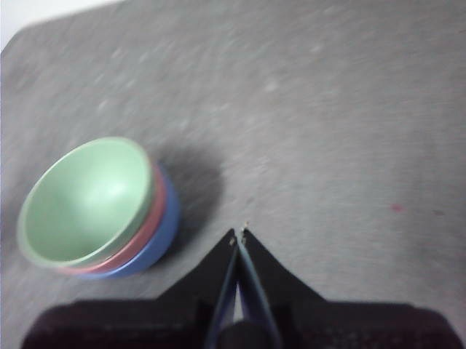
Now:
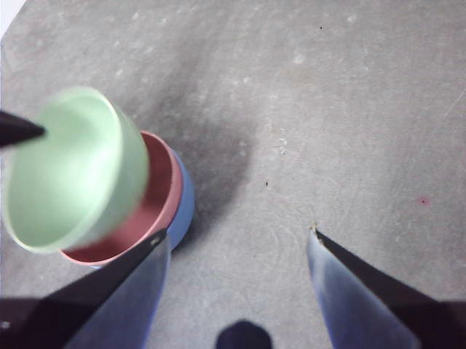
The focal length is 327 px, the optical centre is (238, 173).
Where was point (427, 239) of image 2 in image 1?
[401, 241]
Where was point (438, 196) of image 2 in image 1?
[407, 201]
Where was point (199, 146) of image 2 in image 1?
[183, 170]
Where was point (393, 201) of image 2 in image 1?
[367, 208]
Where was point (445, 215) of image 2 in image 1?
[415, 218]
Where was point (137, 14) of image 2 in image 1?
[116, 52]
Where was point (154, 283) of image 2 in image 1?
on the gripper
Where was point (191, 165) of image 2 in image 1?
[177, 188]
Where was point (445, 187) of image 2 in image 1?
[413, 192]
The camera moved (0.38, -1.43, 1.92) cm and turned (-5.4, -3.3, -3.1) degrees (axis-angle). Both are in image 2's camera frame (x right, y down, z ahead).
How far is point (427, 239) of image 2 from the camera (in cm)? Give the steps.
In image 1: (401, 241)
Lens distortion: small
Without the rotation = (401, 241) rotated by (5.4, 3.3, 3.1) degrees = (419, 220)
Parallax in y = 220 - 239 = -19 px
Pixels from centre = 220 - 173 = 47 px
Depth = (focal length × move down - pixels from centre × move ahead) / parallax = (327 × (-1.43) - 47 × 1.92) / (-19) = (-467.61 - 90.24) / (-19) = -557.85 / (-19) = 29.4 cm
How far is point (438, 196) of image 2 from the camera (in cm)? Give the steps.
In image 1: (407, 201)
Lens distortion: small
Without the rotation = (407, 201) rotated by (5.4, 3.3, 3.1) degrees = (430, 180)
Parallax in y = 180 - 196 = -16 px
Pixels from centre = 180 - 173 = 7 px
Depth = (focal length × move down - pixels from centre × move ahead) / parallax = (327 × (-1.43) - 7 × 1.92) / (-16) = (-467.61 - 13.44) / (-16) = -481.05 / (-16) = 30.1 cm
